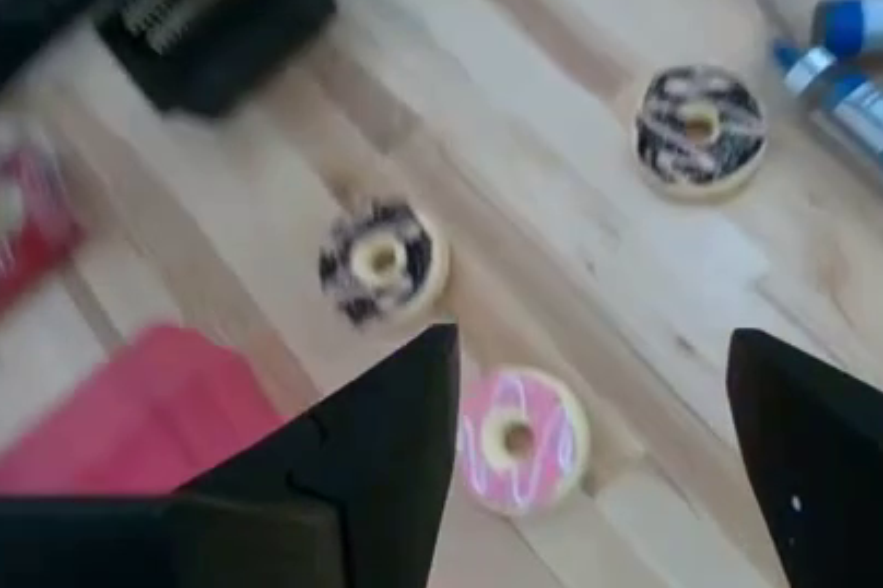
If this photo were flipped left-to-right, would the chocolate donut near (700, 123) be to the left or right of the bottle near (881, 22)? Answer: Right
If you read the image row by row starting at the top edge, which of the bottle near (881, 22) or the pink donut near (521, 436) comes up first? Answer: The bottle
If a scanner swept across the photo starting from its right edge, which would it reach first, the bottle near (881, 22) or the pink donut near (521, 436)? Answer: The bottle
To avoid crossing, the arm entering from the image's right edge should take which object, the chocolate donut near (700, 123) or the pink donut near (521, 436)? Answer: The chocolate donut
